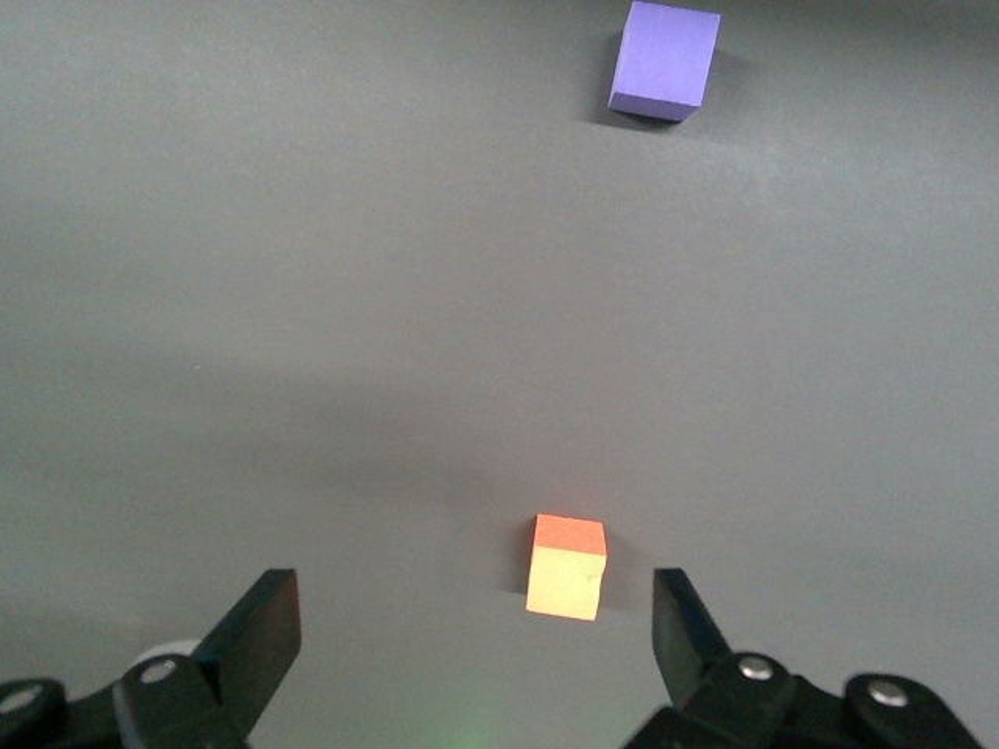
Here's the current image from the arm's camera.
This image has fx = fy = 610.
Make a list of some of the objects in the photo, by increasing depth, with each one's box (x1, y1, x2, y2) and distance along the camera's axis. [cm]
- purple cube: [609, 0, 721, 122]; 41.9 cm
- orange cube: [526, 515, 607, 621]; 49.7 cm
- white round object: [130, 640, 200, 668]; 61.6 cm

